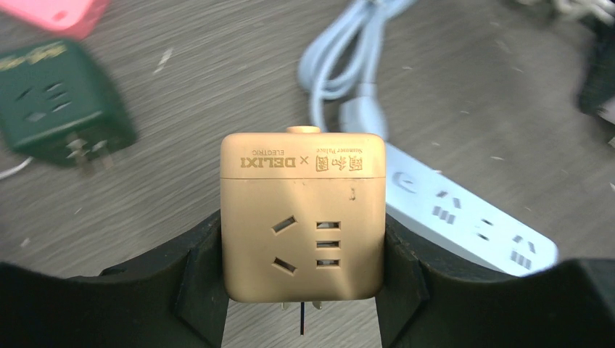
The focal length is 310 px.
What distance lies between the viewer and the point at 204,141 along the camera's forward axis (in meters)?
0.240

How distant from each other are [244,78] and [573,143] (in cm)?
31.4

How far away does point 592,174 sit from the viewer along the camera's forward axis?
0.295 metres

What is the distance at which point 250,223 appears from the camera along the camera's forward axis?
10.3 cm

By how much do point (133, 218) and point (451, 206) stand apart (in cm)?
23.2

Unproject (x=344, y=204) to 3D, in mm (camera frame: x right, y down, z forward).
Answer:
(12, 10, 104)

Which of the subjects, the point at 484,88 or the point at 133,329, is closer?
the point at 133,329

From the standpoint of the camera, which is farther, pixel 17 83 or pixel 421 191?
pixel 421 191

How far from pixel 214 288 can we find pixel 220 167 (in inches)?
1.65

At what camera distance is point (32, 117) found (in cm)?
17.1

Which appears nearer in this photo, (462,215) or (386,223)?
(386,223)

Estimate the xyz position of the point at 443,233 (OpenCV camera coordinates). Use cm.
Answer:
(9.8, 4.2, 22.5)

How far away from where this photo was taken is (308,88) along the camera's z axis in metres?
0.256

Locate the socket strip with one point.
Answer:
(471, 221)

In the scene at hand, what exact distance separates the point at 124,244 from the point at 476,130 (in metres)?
0.303

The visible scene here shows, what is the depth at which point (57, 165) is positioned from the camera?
0.207 metres

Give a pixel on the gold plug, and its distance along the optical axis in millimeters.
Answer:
[301,217], 104 millimeters

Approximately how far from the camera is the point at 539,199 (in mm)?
281

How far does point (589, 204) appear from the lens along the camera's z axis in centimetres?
28.9
